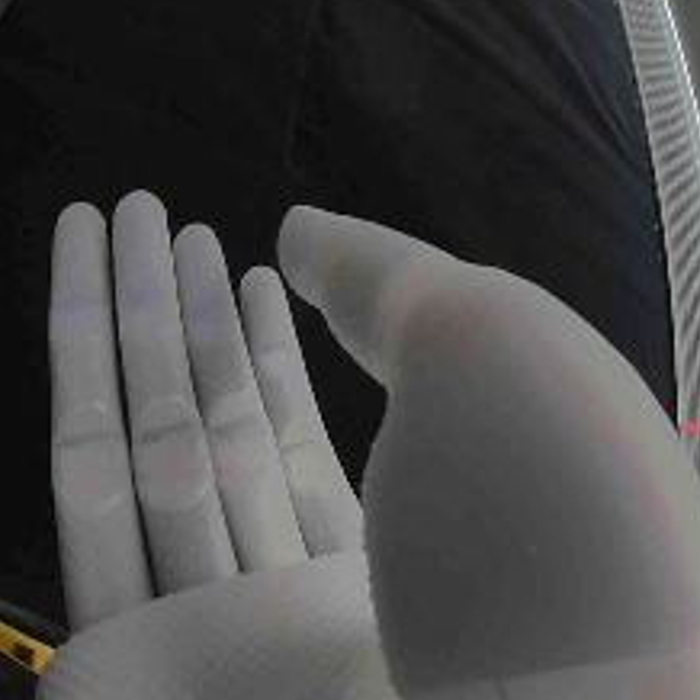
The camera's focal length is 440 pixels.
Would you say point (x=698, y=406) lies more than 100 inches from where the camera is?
No
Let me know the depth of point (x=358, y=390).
I'd estimate 27.1 inches.
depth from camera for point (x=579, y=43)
47.2 inches from the camera.
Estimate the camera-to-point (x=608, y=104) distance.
The camera is 48.1 inches from point (x=608, y=104).
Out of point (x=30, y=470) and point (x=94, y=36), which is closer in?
Point (x=30, y=470) is in front.
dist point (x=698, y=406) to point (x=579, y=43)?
Around 41.6 inches.
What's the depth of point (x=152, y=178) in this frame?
About 22.7 inches from the camera.
